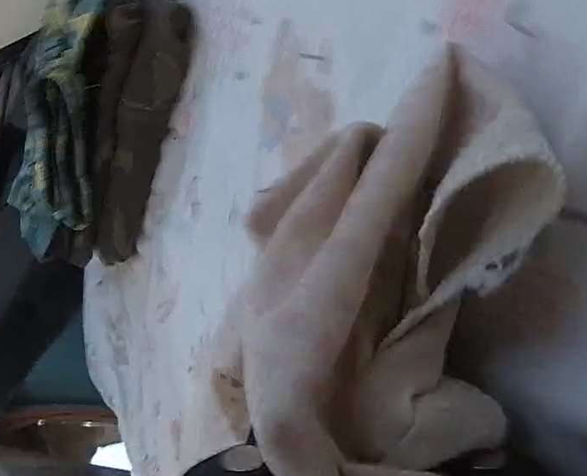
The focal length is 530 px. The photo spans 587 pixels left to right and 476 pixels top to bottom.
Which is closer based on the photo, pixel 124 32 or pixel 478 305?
pixel 478 305

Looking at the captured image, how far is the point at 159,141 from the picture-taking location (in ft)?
1.34

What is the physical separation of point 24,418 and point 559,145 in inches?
24.39

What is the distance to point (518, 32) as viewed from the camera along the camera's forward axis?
8.7cm

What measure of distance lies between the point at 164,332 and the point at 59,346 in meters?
0.31

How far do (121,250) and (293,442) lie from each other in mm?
432

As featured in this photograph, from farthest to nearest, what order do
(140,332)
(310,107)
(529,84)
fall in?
(140,332) > (310,107) > (529,84)

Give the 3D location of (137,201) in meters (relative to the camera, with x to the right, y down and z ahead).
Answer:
(-0.137, -0.031, 0.444)

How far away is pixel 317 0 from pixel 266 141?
0.06 meters

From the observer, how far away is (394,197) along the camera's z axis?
0.09 meters

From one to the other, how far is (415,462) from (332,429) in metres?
0.01

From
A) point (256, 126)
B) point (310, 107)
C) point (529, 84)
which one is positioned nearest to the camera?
point (529, 84)

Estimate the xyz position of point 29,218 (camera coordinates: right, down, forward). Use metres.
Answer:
(-0.283, -0.019, 0.510)

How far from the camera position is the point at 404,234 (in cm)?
9.3

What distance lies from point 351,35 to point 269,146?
7.0 centimetres

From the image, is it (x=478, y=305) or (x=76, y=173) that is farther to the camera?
(x=76, y=173)

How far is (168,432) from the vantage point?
35.6 cm

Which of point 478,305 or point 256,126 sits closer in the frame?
point 478,305

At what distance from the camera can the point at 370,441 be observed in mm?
86

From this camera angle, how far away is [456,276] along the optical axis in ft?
0.28

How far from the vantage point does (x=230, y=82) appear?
0.866ft

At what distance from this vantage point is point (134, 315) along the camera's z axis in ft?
1.61

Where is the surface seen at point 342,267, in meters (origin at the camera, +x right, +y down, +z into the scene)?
(0.008, 0.005, 0.088)
